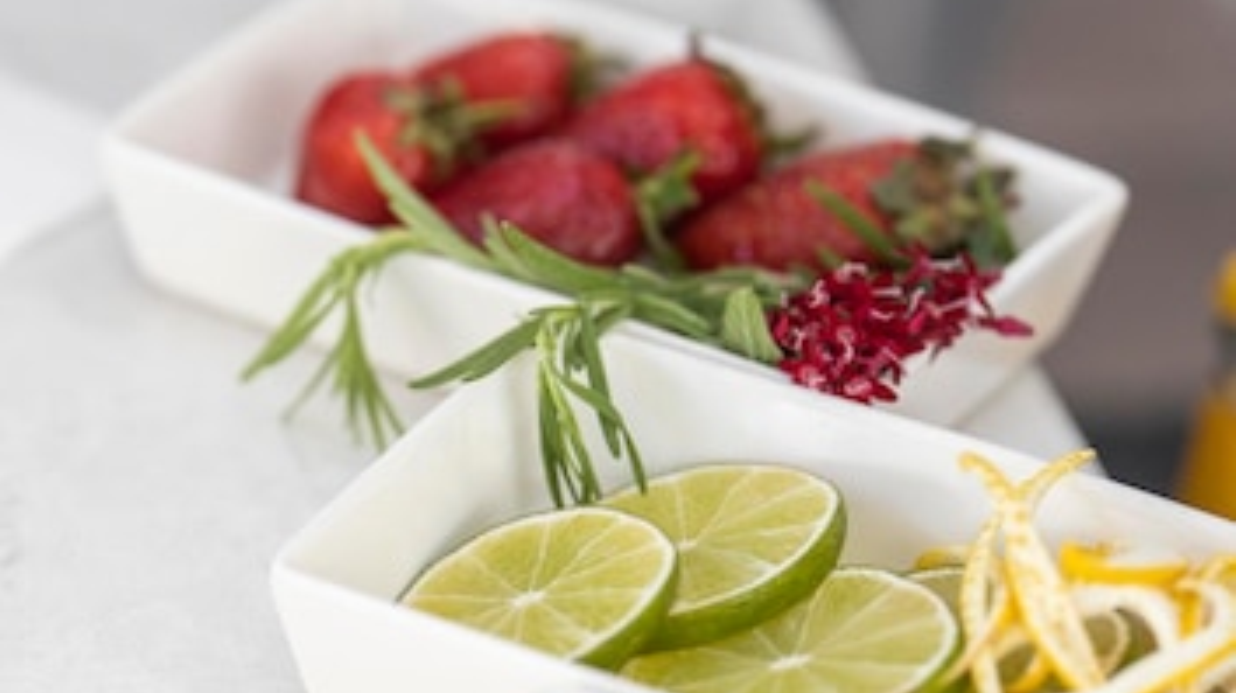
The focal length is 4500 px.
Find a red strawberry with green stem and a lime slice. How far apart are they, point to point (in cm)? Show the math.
Red strawberry with green stem: pixel (856, 211), depth ≈ 69.8 cm
Lime slice: pixel (828, 663), depth ≈ 62.5 cm
Offset across the image ≈ 7.2 cm
Depth offset = 69.8 - 62.5 = 7.3 cm
Straight-line distance = √(offset across the image² + depth offset²) = √(7.2² + 7.3²) = 10.3 cm
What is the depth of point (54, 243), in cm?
78.1
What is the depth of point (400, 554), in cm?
65.5
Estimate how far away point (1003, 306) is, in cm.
69.7
